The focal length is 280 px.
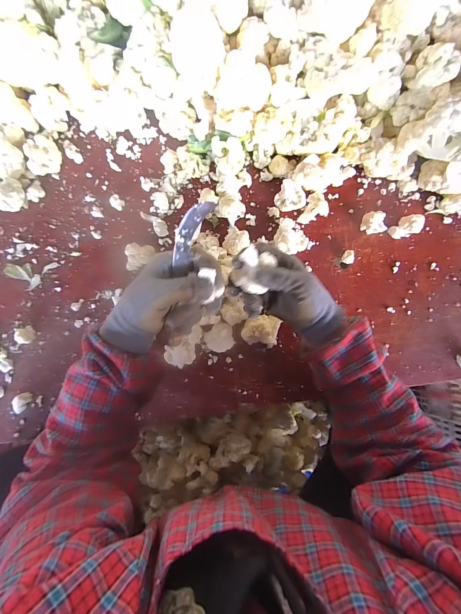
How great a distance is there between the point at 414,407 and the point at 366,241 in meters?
0.323

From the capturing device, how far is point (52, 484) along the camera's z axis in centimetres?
27.6

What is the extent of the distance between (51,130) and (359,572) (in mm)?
788

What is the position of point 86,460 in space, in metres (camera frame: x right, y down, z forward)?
(-0.154, 0.163, 0.298)

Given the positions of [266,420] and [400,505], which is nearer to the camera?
[400,505]

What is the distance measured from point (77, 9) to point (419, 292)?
825 millimetres

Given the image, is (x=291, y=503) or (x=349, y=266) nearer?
(x=291, y=503)

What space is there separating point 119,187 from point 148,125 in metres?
0.145

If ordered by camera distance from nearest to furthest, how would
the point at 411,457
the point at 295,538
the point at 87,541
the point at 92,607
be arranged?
1. the point at 92,607
2. the point at 87,541
3. the point at 295,538
4. the point at 411,457

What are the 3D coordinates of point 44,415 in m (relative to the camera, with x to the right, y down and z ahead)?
(-0.319, 0.185, 0.479)

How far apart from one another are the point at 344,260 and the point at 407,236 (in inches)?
5.02

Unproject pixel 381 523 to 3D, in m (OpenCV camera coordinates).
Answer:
(0.116, 0.166, 0.215)

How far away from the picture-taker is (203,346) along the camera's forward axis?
497 millimetres

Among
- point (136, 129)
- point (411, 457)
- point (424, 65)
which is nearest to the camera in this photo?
point (411, 457)

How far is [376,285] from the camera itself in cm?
51.7

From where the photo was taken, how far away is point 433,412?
71.5 centimetres

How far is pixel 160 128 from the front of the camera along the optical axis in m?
0.555

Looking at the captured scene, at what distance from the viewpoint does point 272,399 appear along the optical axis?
0.487 meters

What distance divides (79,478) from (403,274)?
0.581 metres

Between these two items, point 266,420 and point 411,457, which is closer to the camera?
point 411,457

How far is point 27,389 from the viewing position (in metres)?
0.480

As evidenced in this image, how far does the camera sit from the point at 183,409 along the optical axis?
0.484 metres

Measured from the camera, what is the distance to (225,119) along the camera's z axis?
1.578 feet
